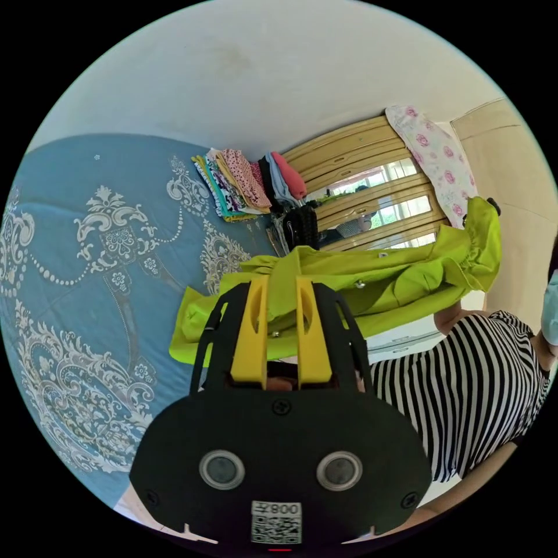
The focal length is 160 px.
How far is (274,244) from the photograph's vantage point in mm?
1254

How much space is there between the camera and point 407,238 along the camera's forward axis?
1.399 m

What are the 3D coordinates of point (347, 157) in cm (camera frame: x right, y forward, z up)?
(62.7, 119.0, 119.9)

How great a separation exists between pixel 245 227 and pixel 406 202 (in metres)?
1.603

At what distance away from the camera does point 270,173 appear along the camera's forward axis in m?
1.063

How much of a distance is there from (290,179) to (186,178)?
2.438 feet

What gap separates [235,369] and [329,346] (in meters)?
0.045

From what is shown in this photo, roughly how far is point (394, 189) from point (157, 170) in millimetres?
1880

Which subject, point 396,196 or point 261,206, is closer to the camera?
point 261,206

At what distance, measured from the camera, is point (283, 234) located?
1.192 m

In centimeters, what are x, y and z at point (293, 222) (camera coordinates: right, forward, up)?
(8.9, 113.5, 44.9)

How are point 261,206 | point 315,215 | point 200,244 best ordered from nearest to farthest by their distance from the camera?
point 200,244 → point 261,206 → point 315,215

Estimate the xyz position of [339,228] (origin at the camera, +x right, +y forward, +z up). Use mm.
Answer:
(611, 1611, 600)

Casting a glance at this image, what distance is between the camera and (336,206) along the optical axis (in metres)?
1.476

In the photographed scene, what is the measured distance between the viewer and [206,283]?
2.087 ft

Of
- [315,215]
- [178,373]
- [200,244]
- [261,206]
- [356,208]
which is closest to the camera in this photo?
[178,373]

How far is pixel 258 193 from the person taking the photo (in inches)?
30.22

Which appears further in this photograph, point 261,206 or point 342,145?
point 342,145

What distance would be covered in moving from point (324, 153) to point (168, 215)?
1.471m

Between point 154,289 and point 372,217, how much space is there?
1.832 metres

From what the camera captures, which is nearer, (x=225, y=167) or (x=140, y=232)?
(x=140, y=232)

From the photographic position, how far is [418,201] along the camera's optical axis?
1197mm

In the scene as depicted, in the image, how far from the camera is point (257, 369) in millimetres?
64
